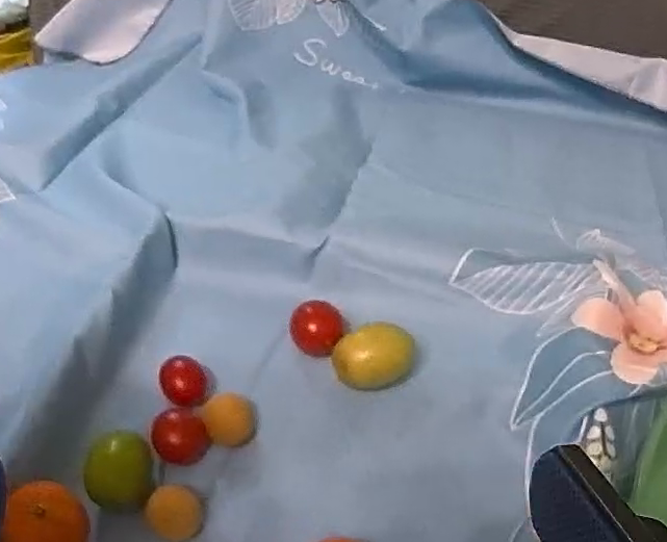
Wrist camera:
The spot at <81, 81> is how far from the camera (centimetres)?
57.8
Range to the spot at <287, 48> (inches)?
23.6
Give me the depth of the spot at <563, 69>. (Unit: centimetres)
55.3
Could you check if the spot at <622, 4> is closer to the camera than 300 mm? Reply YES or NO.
NO
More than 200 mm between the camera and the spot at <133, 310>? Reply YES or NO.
YES
